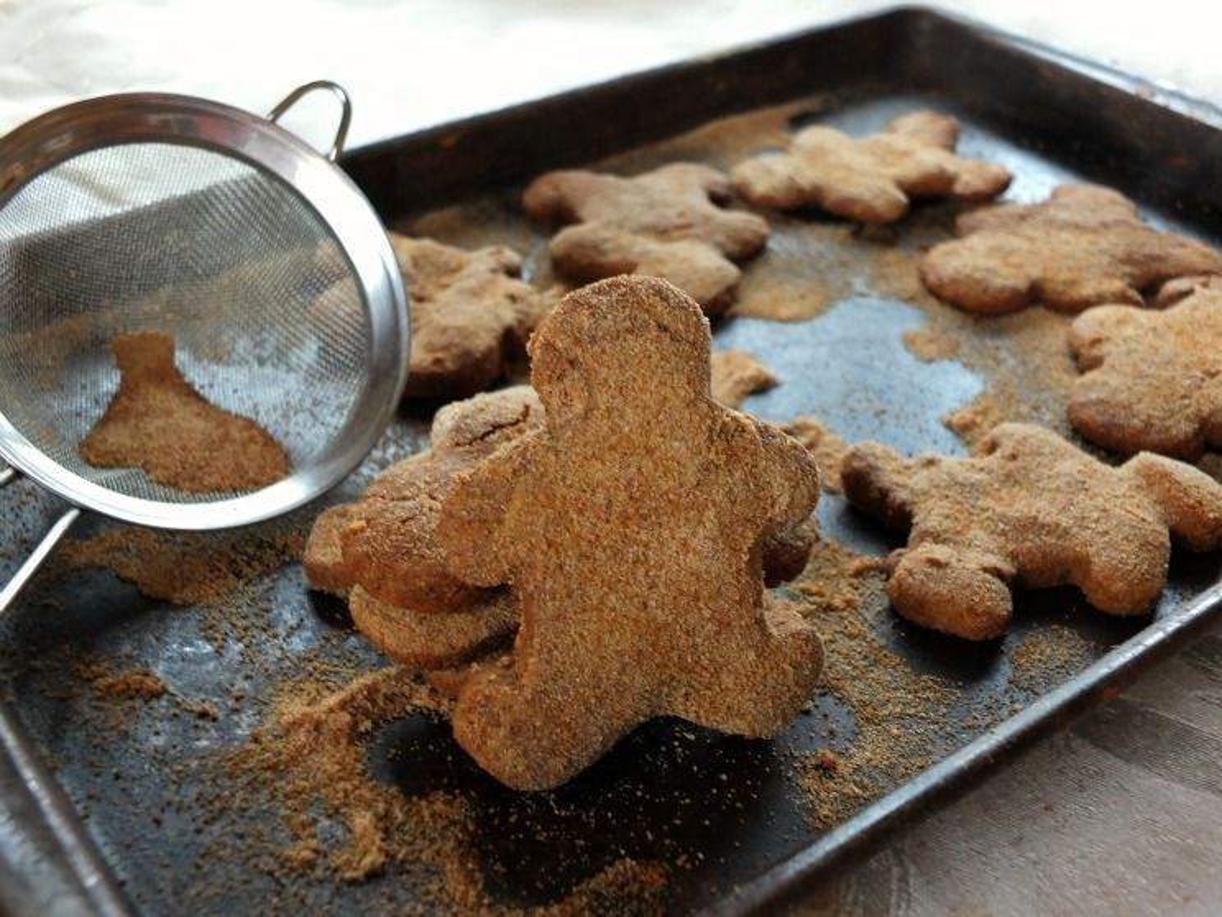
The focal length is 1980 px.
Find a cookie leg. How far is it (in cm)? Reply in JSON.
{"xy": [532, 727], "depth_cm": 35.8}
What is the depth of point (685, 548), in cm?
35.8
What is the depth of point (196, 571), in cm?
41.2
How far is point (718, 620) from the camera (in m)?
0.36
